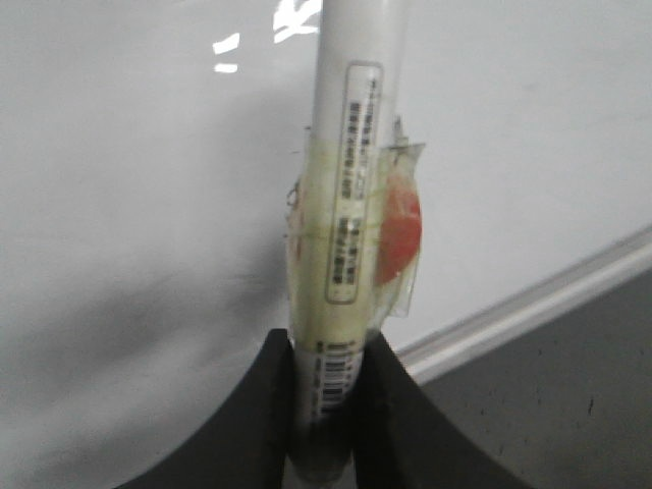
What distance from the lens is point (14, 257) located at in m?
0.15

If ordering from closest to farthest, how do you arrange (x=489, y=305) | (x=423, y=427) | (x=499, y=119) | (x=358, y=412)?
(x=423, y=427), (x=358, y=412), (x=499, y=119), (x=489, y=305)

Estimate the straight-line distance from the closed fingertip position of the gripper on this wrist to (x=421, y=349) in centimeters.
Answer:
10.1

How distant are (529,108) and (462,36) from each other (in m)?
0.04

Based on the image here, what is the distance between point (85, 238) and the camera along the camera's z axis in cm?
15.1

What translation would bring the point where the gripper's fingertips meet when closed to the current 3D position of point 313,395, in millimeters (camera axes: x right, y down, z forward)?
(-2, 1, -16)

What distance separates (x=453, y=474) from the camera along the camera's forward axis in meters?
0.07

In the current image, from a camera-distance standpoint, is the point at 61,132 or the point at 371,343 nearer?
the point at 371,343

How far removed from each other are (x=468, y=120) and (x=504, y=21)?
0.03m

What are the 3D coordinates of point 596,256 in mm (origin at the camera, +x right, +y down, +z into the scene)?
(113, 13, 212)

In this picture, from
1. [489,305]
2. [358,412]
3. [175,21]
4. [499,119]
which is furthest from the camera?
[489,305]

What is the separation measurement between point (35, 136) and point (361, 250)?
0.10 meters

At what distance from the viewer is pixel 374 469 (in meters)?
0.09

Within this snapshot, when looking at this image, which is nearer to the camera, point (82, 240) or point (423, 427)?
point (423, 427)

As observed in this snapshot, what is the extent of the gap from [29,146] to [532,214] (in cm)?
17.2

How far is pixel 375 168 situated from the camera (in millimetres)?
87

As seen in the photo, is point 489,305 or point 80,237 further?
point 489,305

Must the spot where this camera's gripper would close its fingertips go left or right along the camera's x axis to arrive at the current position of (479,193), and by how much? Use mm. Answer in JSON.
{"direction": "right", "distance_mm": 57}

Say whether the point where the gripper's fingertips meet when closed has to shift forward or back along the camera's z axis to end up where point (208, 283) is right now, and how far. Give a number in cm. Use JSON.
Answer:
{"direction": "forward", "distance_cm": 5.0}

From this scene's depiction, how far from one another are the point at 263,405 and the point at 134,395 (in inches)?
4.58

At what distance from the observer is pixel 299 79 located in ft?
0.49

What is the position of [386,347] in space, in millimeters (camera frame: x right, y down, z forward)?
(12, 25, 103)

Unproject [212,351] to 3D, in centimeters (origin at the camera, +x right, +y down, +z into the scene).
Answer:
(-4.0, 4.5, 17.8)

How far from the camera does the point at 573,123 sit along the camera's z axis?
0.19 m

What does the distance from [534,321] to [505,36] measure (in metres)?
0.12

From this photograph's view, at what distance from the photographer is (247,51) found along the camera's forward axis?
144 mm

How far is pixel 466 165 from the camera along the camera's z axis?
0.590 ft
